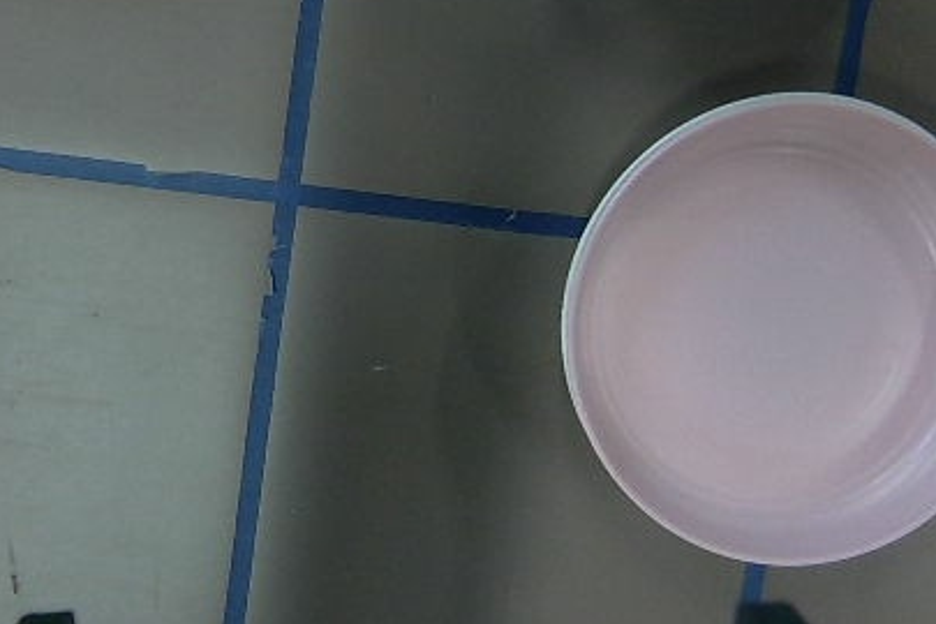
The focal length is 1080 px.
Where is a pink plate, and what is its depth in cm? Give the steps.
Position in the image: (793, 327)
Opposite edges: (691, 120), (900, 538)
Apparent span = sqrt((900 - 691)^2 + (538 - 120)^2) = 467 px
True span: about 21.4 cm
Depth = focal length * true span / apparent span = 1080 * 21.4 / 467 = 49.5 cm
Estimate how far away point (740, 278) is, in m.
0.484
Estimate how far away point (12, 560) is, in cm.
50.8
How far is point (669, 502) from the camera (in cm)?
48.7
